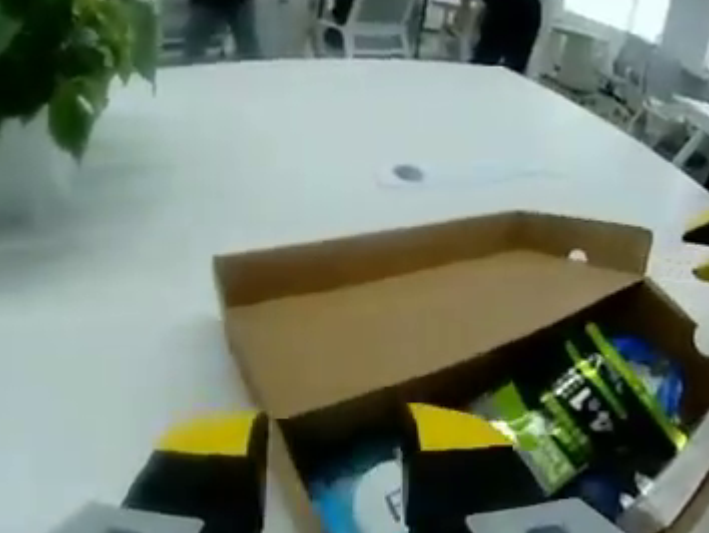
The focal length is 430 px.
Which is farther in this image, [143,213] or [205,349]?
[143,213]

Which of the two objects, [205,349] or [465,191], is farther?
[465,191]

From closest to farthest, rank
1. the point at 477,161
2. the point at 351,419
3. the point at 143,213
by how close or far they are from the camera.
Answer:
the point at 351,419 < the point at 143,213 < the point at 477,161

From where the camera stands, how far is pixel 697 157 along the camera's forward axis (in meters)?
1.713

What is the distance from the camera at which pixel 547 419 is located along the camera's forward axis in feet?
0.725

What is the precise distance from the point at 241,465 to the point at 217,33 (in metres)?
2.890

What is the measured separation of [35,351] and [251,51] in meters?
2.773

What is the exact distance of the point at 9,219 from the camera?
0.370 m

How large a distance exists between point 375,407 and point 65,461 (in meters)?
0.204

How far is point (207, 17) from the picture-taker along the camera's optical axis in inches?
88.54

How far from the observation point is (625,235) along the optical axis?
0.300 meters

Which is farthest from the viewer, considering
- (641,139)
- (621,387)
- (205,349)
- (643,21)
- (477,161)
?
(643,21)

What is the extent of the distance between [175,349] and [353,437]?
160 millimetres

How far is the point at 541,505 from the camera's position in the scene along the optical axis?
70 mm

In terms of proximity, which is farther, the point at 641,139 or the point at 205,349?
the point at 641,139

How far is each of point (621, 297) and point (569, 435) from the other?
11.7cm

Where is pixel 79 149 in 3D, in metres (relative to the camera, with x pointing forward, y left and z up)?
(0.303, 0.240, 0.097)

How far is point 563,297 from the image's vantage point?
26.3cm

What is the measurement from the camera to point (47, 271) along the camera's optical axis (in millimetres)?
326

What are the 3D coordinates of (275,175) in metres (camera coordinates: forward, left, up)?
(0.498, 0.096, 0.110)

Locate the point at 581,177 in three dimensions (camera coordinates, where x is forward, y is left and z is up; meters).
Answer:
(0.604, -0.369, 0.135)

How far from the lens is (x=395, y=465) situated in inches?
8.34

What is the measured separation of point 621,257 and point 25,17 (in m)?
0.537
